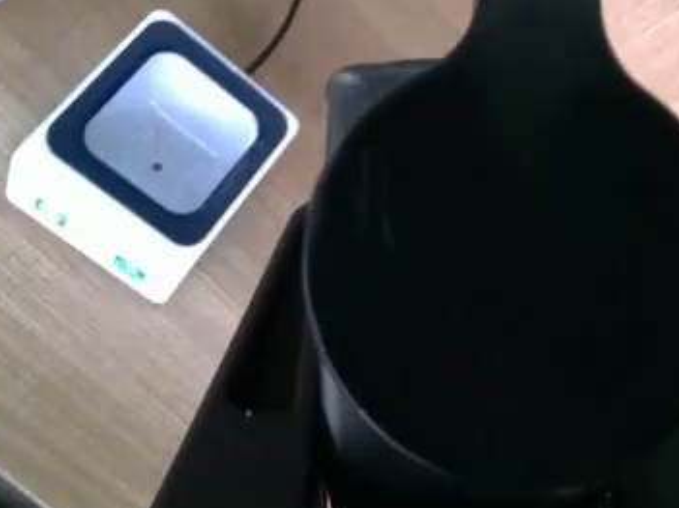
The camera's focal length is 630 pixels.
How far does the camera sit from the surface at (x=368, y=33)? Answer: 0.43 metres.
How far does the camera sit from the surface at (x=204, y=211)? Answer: 0.34 metres.
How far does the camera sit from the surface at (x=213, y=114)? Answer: 0.35 metres.
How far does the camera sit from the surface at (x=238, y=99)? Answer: 0.35 metres.
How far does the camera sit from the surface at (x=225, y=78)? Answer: 0.35 metres.
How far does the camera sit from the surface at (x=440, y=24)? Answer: 0.46 metres.
